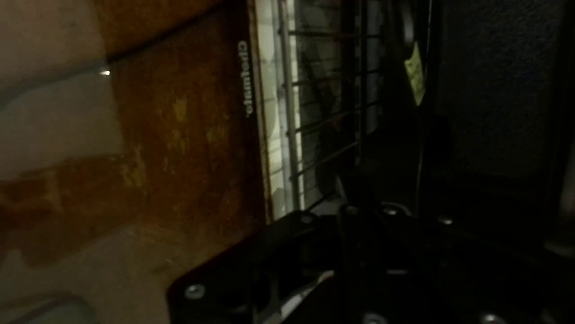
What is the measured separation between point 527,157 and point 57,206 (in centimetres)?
36.6

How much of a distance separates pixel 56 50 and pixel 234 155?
0.11 metres

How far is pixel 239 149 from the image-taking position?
8.53 inches

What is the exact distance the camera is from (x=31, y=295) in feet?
0.44

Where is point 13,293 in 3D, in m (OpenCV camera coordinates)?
(-0.107, 0.050, 0.128)

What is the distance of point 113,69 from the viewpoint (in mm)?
146

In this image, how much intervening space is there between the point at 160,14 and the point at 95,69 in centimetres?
4.3

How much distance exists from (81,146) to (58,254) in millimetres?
46

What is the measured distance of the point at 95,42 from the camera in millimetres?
139

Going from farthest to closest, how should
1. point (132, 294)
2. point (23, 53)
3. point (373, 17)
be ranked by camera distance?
point (373, 17)
point (132, 294)
point (23, 53)

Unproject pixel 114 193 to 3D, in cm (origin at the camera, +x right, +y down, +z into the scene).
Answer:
(-8.2, 1.4, 15.4)

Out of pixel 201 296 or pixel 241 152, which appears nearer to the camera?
pixel 201 296

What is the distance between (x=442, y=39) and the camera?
13.81 inches

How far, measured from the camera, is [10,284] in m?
0.13

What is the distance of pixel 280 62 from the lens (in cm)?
16.7

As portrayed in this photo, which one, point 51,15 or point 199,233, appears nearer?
point 51,15

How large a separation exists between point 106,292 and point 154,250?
2.8 centimetres

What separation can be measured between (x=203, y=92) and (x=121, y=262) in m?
0.10

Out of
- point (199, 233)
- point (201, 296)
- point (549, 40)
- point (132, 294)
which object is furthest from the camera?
point (549, 40)

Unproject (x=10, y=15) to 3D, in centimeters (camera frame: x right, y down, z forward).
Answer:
(-9.8, -5.2, 11.6)

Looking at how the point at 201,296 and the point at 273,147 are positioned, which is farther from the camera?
the point at 273,147

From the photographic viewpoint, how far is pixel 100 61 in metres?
0.14

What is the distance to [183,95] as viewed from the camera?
0.581 feet
